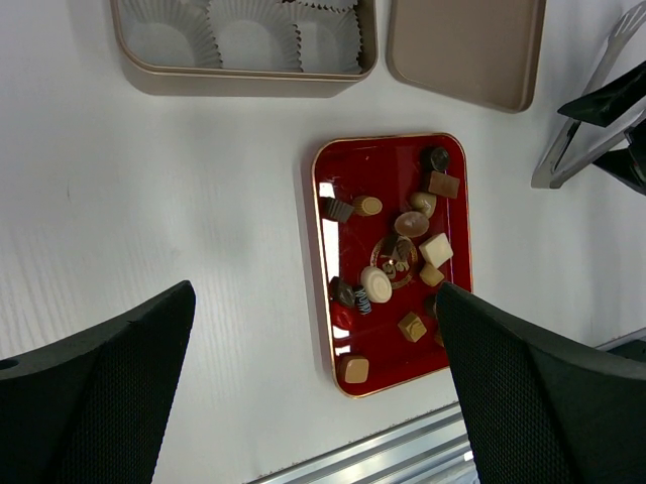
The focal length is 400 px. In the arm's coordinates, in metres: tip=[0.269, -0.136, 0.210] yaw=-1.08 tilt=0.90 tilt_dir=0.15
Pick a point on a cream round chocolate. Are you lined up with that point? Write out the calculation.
Cream round chocolate: at (375, 281)
Spot straight below the gripper: (225, 255)
Error right in the picture ≈ 0.138 m
Error up in the picture ≈ -0.028 m
Picture right, in the arm's axes = (cos(yaw), sin(yaw)) = (cos(-1.08), sin(-1.08)) = (0.471, -0.882)
Picture up, in the arm's axes = (-sin(yaw), cos(yaw)) = (0.882, 0.471)
Move = error right * picture right + error up * picture up = 0.138 * (0.471, -0.882) + (-0.028) * (0.882, 0.471) = (0.040, -0.135) m
Goal = tip + move = (0.269, -0.136) + (0.040, -0.135) = (0.309, -0.271) m
Length of the move = sqrt(0.040^2 + (-0.135)^2) = 0.141 m
Lined up (within 0.02 m)? 0.141 >= 0.02, so no
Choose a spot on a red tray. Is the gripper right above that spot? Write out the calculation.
Red tray: at (378, 166)
Spot straight below the gripper: (225, 255)
Error right in the picture ≈ 0.142 m
Error up in the picture ≈ 0.081 m
Picture right, in the arm's axes = (cos(yaw), sin(yaw)) = (cos(-1.08), sin(-1.08)) = (0.471, -0.882)
Picture up, in the arm's axes = (-sin(yaw), cos(yaw)) = (0.882, 0.471)
Move = error right * picture right + error up * picture up = 0.142 * (0.471, -0.882) + 0.081 * (0.882, 0.471) = (0.138, -0.087) m
Goal = tip + move = (0.269, -0.136) + (0.138, -0.087) = (0.407, -0.223) m
Length of the move = sqrt(0.138^2 + (-0.087)^2) = 0.163 m
Lined up (within 0.02 m)? 0.163 >= 0.02, so no
